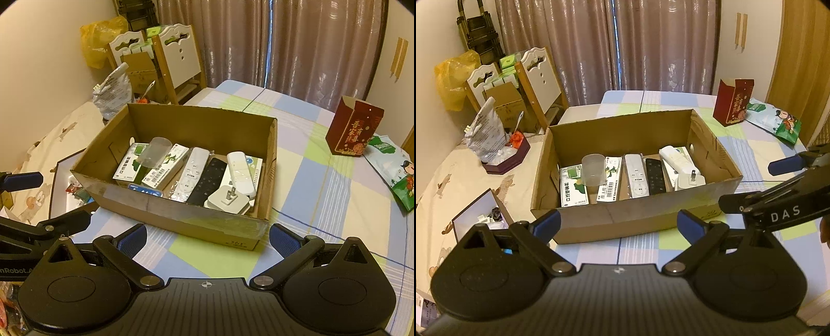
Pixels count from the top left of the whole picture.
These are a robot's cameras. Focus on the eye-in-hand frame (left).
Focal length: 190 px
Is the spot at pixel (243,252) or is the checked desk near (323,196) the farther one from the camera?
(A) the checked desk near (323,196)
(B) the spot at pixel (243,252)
A
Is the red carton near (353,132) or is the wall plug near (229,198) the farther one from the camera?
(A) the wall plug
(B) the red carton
B
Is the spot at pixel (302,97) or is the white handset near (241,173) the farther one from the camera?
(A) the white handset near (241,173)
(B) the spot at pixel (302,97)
B
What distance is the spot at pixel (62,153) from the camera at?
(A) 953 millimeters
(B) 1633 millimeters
A
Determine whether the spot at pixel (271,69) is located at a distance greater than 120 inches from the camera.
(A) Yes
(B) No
B
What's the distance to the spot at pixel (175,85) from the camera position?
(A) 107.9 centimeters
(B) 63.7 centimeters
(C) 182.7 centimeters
A
